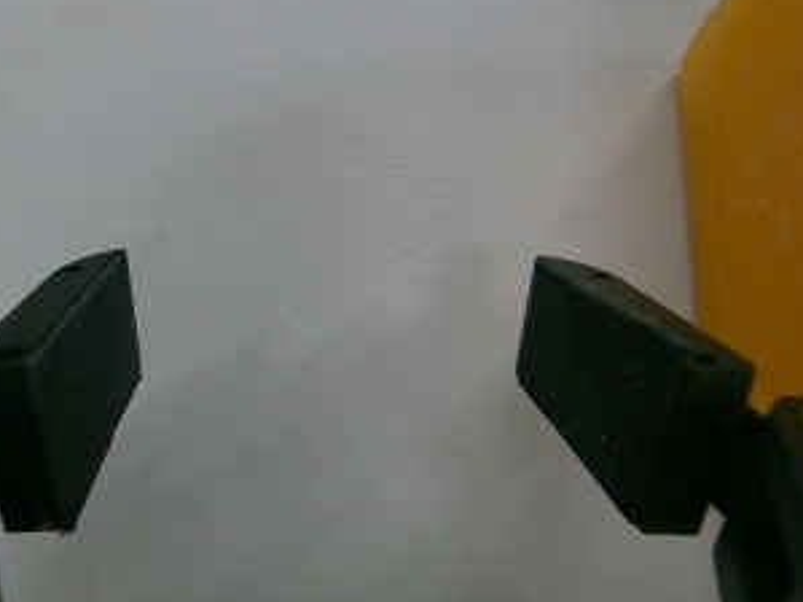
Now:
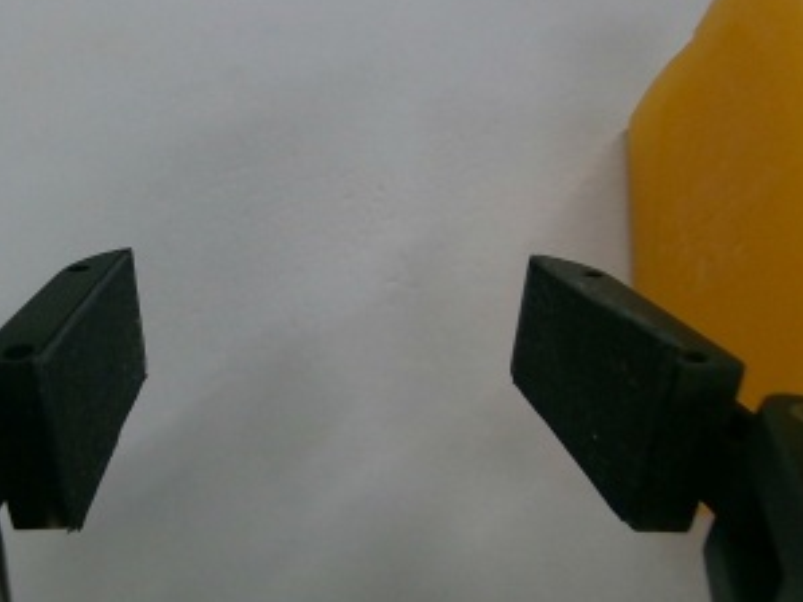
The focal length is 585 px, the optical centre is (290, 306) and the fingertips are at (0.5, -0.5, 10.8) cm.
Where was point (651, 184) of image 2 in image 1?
[709, 131]
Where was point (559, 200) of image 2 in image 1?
[601, 157]
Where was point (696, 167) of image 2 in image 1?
[766, 105]
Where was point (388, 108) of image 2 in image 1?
[401, 68]
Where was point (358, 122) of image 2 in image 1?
[368, 84]
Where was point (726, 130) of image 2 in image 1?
out of view
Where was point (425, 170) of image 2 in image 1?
[445, 132]
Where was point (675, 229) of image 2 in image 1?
[745, 178]
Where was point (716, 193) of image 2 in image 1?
[793, 132]
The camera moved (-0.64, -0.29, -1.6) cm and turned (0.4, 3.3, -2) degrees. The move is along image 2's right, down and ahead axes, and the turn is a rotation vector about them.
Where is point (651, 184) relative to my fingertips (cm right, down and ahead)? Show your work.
In image 1: (709, 131)
Lens distortion: small
Without the rotation = (709, 131) rotated by (-0.4, -3.3, 2) degrees = (665, 156)
Shift in y = 156 − 184 = -28 px
Pixels from centre = 156 − 306 = -150 px
Depth = (focal length × move down − pixels from centre × move ahead) ÷ shift = (585 × (-0.29) − (-150) × (-1.6)) ÷ (-28) = (-169.65 − 240) ÷ (-28) = -409.65 ÷ (-28) = 14.6 cm
Right of the camera = (x − centre x) × depth ÷ focal length = (651 − 290) × 14.6 ÷ 585 = 9.0 cm
Down from the camera = (y − centre y) × depth ÷ focal length = (184 − 306) × 14.6 ÷ 585 = -3.0 cm
From the fingertips = (right, down, depth) − fingertips = (9.0, -3.0, 14.6) − (0.5, -0.5, 10.8) = (8.5, -2.5, 3.8) cm
If I closed now, would that point be between the fingertips? no
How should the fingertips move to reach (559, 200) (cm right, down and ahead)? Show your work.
In image 1: (601, 157)
Lens distortion: small
Without the rotation = (601, 157) rotated by (-0.4, -3.3, 2) degrees = (563, 176)
Shift in y = 176 − 200 = -24 px
Pixels from centre = 176 − 306 = -130 px
Depth = (focal length × move down − pixels from centre × move ahead) ÷ shift = (585 × (-0.29) − (-130) × (-1.6)) ÷ (-24) = (-169.65 − 208) ÷ (-24) = -377.65 ÷ (-24) = 15.7 cm
Right of the camera = (x − centre x) × depth ÷ focal length = (559 − 290) × 15.7 ÷ 585 = 7.2 cm
Down from the camera = (y − centre y) × depth ÷ focal length = (200 − 306) × 15.7 ÷ 585 = -2.8 cm
From the fingertips = (right, down, depth) − fingertips = (7.2, -2.8, 15.7) − (0.5, -0.5, 10.8) = (6.7, -2.3, 4.9) cm
If I closed now, would that point be between the fingertips? no
